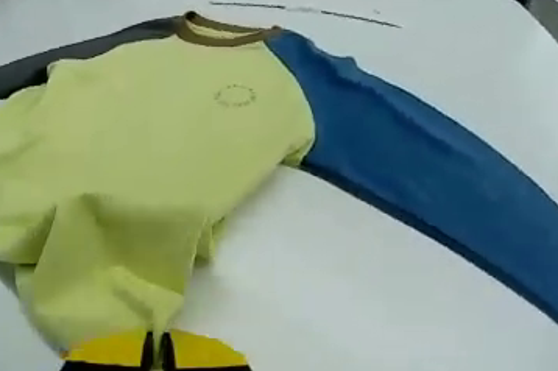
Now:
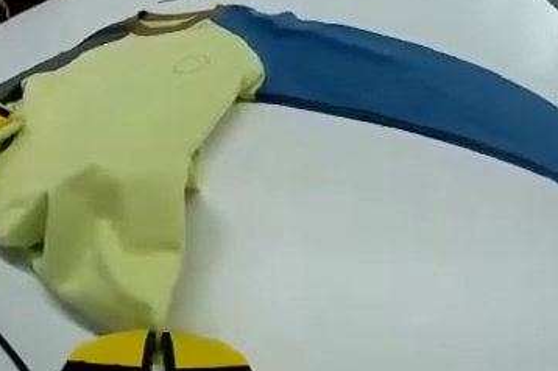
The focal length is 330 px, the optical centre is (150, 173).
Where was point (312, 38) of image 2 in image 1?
[371, 99]
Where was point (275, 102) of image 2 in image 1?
[318, 174]
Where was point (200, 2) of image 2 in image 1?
[254, 15]
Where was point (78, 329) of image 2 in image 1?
out of view
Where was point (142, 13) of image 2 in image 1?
[191, 13]
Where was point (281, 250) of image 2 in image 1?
[286, 355]
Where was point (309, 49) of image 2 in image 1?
[364, 112]
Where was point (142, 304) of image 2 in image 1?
out of view
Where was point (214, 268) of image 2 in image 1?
hidden
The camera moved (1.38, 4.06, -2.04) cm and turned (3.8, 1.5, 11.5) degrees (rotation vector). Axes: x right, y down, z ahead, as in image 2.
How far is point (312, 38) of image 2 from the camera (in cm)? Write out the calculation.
Same point in image 1: (371, 99)
Lens distortion: too large to triangulate
Depth ~ 24.5 cm
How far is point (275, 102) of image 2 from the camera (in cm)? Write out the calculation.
Same point in image 1: (318, 174)
Lens distortion: too large to triangulate
Depth ~ 21.2 cm
